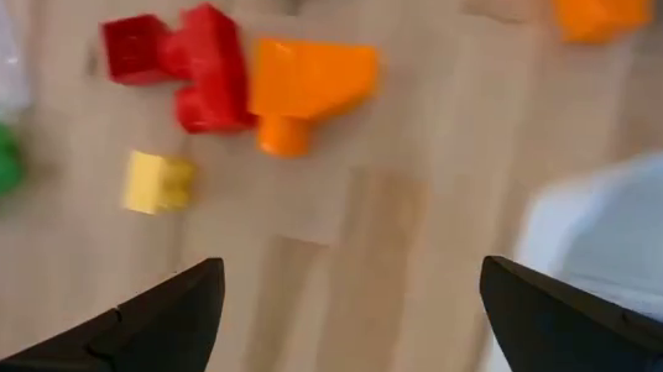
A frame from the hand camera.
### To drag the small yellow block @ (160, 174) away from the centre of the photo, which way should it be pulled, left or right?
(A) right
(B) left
(B)

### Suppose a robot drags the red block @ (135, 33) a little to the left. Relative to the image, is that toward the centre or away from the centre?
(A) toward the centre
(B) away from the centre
(B)

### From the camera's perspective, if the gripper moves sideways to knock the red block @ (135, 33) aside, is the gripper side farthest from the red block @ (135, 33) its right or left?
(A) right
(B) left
(A)

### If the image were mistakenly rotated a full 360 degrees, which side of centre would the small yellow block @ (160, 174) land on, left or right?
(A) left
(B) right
(A)

